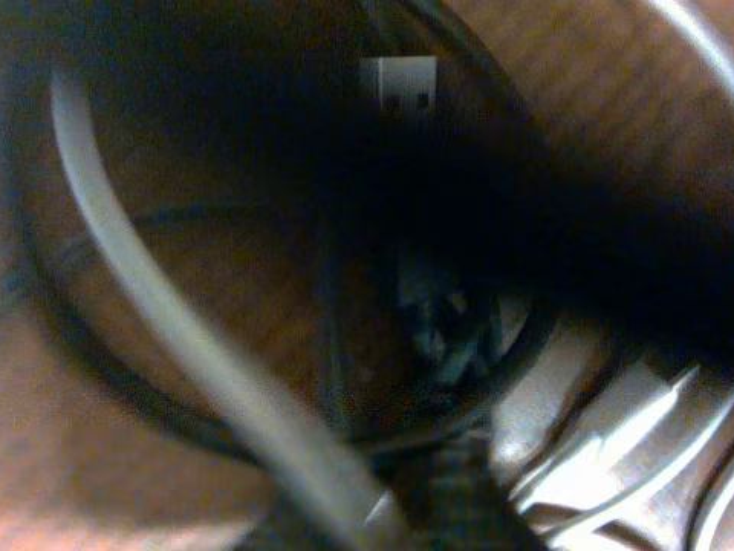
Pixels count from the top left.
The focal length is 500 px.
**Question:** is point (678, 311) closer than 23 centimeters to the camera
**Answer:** Yes.

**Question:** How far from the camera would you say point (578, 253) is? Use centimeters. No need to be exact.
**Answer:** Approximately 10 centimeters.

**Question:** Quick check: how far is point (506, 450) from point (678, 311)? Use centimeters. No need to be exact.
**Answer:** Approximately 5 centimeters.

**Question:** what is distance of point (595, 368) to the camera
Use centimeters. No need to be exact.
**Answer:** Approximately 10 centimeters.

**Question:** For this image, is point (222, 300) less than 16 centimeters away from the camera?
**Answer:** Yes.

